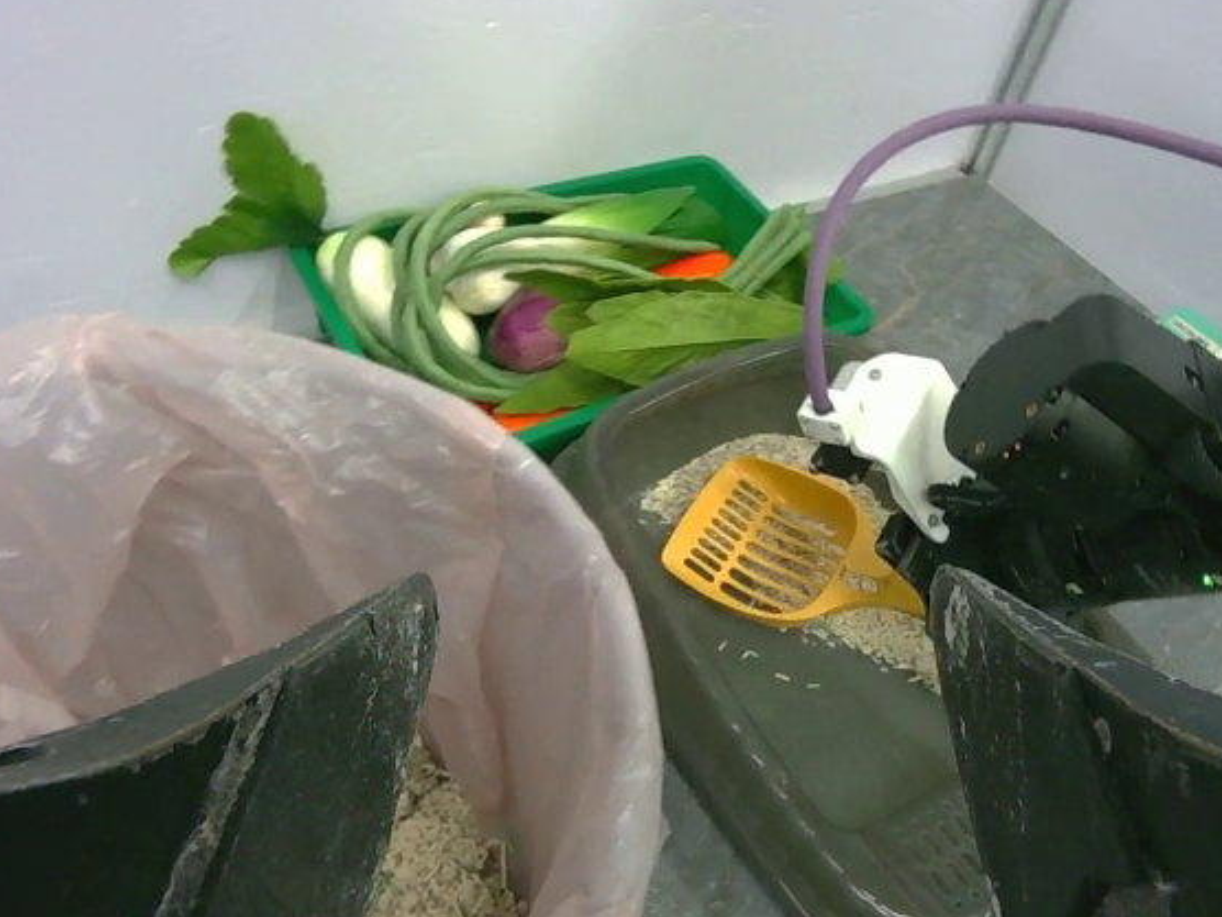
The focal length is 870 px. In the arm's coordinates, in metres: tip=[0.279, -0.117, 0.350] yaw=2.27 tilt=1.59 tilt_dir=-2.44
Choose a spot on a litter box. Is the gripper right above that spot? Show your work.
Litter box: at (827, 781)
Spot straight below the gripper: (648, 757)
Gap right in the image: about 0.119 m
Gap up in the image: about 0.108 m (measured in the arm's xy plane; from this camera angle, the point appears below the landing spot)
Image right, in the arm's axes = (cos(yaw), sin(yaw)) = (cos(2.27), sin(2.27)) = (-0.644, 0.765)
Image up, in the arm's axes = (-sin(yaw), cos(yaw)) = (-0.765, -0.644)
Move = gap right * image right + gap up * image up = 0.119 * (-0.644, 0.765) + 0.108 * (-0.765, -0.644) = (-0.159, 0.021) m
New position = tip + move = (0.279, -0.117) + (-0.159, 0.021) = (0.120, -0.096) m
Length of the move = sqrt((-0.159)^2 + 0.021^2) = 0.160 m
Lined up (within 0.02 m)? 0.160 >= 0.02, so no
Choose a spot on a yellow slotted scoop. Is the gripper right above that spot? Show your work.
Yellow slotted scoop: at (774, 544)
Spot straight below the gripper: (648, 757)
Gap right in the image: about 0.094 m
Gap up in the image: about 0.255 m
Image right, in the arm's axes = (cos(yaw), sin(yaw)) = (cos(2.27), sin(2.27)) = (-0.644, 0.765)
Image up, in the arm's axes = (-sin(yaw), cos(yaw)) = (-0.765, -0.644)
Move = gap right * image right + gap up * image up = 0.094 * (-0.644, 0.765) + 0.255 * (-0.765, -0.644) = (-0.256, -0.092) m
New position = tip + move = (0.279, -0.117) + (-0.256, -0.092) = (0.023, -0.209) m
Length of the move = sqrt((-0.256)^2 + (-0.092)^2) = 0.272 m
Lined up (within 0.02 m)? 0.272 >= 0.02, so no
